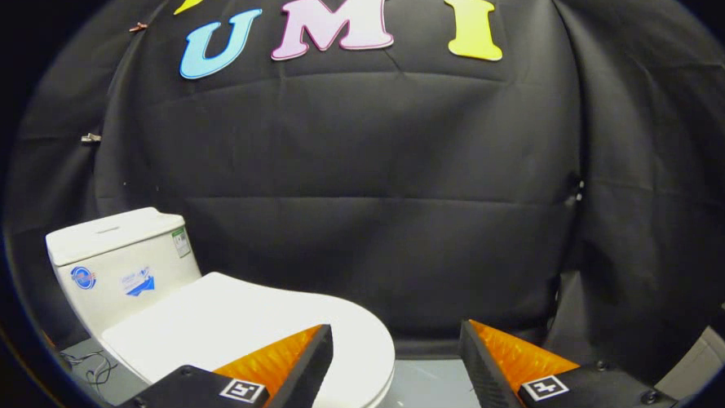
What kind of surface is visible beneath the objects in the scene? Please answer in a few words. A grey floor
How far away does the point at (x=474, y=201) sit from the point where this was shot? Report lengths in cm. Relative to the camera, the point at (x=474, y=201) sits at a depth of 65.2 cm.
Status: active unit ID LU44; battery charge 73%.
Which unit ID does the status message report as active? The active unit ID is LU44.
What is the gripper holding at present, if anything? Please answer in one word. Nothing
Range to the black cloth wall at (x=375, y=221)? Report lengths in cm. The camera is separated from the black cloth wall at (x=375, y=221) by 69.0 cm.
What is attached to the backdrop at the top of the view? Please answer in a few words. Large colourful letters
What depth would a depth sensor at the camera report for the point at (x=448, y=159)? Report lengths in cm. The scene depth at the point at (x=448, y=159) is 64.5 cm.
